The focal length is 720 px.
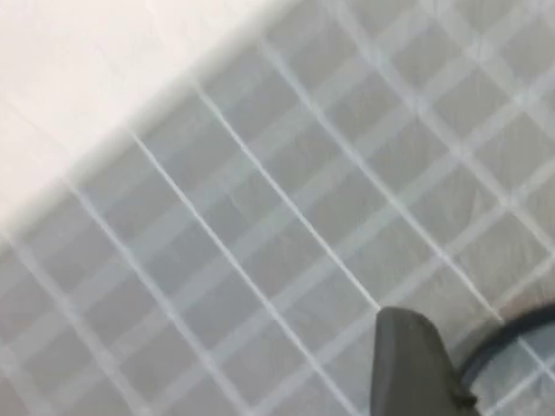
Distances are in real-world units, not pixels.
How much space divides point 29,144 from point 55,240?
0.079m

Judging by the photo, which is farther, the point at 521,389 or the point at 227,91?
the point at 227,91

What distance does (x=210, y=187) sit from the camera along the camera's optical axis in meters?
0.488

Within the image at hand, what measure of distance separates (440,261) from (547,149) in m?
0.096

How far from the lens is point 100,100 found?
1.511 ft

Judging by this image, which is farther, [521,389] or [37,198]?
[37,198]

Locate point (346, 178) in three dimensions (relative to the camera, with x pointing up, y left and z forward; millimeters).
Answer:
(19, -45, 468)

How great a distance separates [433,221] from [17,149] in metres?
0.261

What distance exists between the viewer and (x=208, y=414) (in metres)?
0.446

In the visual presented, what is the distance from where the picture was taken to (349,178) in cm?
46.8

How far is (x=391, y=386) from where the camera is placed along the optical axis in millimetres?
88

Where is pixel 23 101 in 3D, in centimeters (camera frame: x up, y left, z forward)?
(6.3, 15.1, 42.7)

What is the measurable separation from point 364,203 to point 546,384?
0.148m

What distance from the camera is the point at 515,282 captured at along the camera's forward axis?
42.7 cm

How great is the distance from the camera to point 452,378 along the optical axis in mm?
91

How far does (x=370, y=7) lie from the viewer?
1.660 feet

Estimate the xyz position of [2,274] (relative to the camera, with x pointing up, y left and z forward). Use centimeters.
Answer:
(-4.6, 18.9, 49.6)

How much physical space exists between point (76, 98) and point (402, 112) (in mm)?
209

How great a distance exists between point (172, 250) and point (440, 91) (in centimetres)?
20.5

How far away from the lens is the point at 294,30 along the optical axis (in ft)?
1.667
